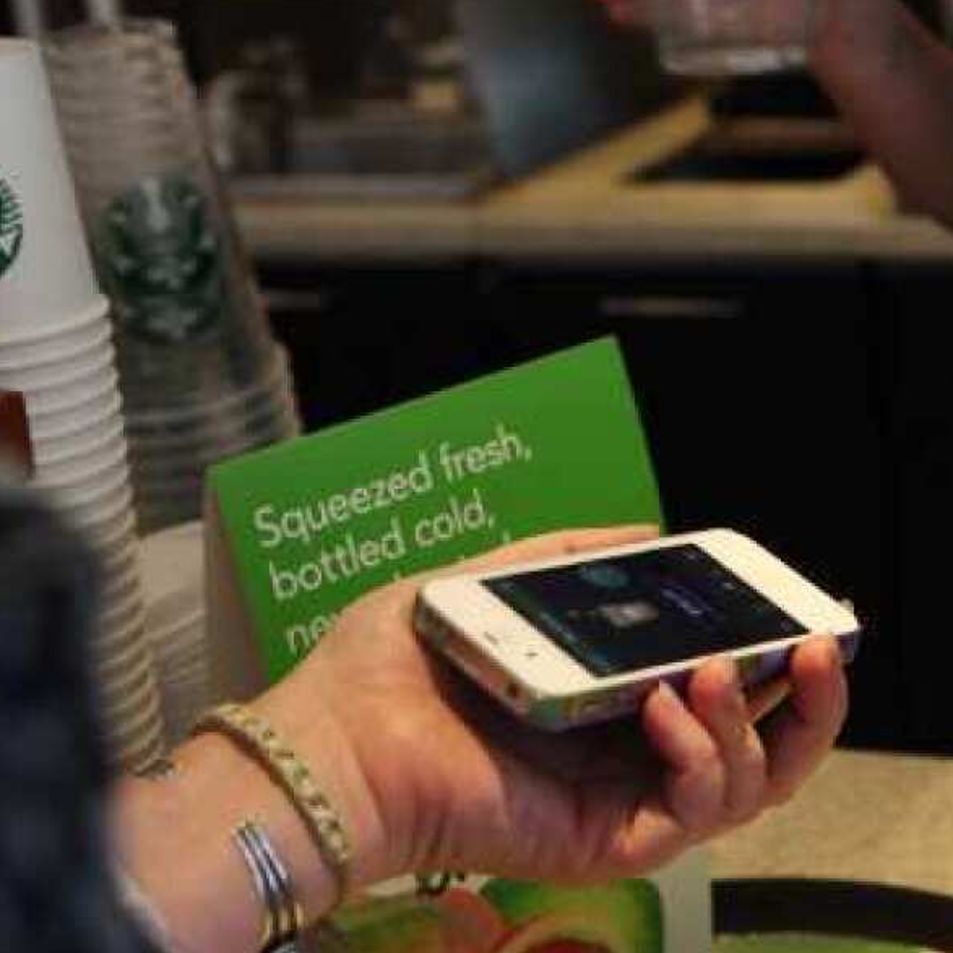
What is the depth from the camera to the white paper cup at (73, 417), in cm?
115.3
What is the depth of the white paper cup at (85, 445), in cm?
115.1
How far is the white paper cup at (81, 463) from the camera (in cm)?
115.7
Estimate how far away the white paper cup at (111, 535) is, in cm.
117.4
